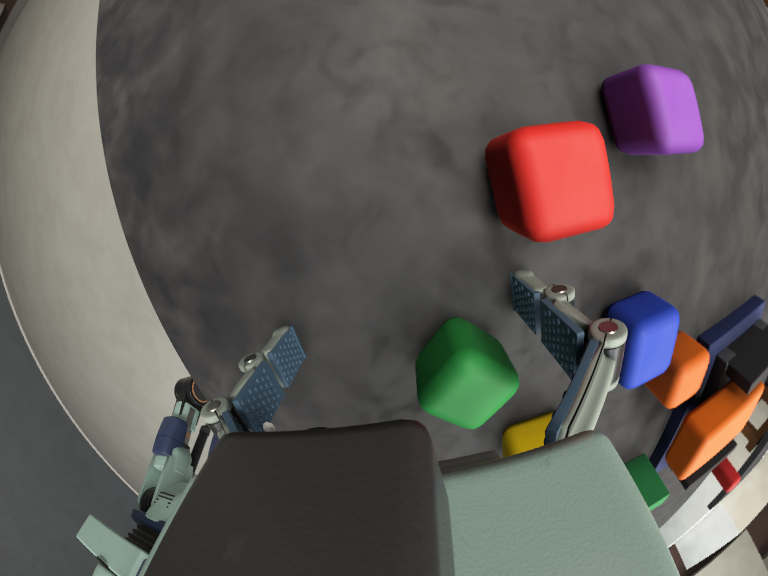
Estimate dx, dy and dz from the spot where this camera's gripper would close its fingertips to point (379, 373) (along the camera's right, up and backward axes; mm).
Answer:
(-14, -38, -17)

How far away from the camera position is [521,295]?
144 mm

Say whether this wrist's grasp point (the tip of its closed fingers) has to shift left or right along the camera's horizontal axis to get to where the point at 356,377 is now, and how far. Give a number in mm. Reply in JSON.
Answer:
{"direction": "left", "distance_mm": 29}

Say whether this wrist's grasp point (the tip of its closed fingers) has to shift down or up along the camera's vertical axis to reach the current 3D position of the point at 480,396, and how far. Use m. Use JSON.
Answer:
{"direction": "down", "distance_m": 0.034}

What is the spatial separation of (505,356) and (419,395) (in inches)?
2.01

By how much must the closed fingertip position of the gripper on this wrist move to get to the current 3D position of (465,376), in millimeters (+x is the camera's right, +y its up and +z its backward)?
(27, -22, 44)

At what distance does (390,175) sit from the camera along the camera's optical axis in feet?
0.472

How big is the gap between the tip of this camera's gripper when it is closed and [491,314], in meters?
0.055

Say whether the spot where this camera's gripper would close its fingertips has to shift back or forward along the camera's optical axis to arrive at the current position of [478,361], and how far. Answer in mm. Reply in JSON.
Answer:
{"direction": "back", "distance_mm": 44}

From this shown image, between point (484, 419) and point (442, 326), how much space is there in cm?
5.7

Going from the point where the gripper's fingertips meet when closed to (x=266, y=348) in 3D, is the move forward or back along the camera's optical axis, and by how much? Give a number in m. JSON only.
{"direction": "back", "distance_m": 0.019}

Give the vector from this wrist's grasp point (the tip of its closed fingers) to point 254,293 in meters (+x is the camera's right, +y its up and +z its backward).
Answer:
(-0.093, 0.015, -0.001)

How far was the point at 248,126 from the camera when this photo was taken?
0.445ft

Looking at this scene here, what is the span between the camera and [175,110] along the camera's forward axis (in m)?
0.130

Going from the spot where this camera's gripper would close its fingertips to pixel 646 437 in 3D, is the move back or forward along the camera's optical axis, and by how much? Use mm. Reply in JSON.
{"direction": "forward", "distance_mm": 48}

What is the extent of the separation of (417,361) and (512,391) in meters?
0.059

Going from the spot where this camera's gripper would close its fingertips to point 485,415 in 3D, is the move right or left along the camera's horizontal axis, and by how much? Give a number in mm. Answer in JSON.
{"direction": "right", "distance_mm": 42}

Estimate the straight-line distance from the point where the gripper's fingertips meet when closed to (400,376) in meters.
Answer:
0.044

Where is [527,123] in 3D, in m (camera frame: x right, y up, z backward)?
(0.078, 0.090, -0.128)

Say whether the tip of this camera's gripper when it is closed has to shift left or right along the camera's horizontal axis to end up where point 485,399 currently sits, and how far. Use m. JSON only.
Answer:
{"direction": "right", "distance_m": 0.040}
